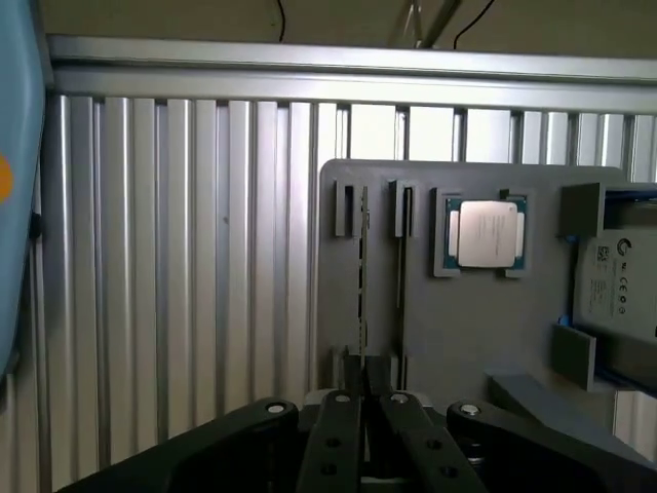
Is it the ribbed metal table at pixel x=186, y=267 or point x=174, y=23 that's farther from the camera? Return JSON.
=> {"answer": "point x=174, y=23"}
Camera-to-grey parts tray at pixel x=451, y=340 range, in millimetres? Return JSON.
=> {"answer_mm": 274}
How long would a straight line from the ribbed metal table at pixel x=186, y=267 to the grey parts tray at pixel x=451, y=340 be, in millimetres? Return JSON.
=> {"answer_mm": 186}
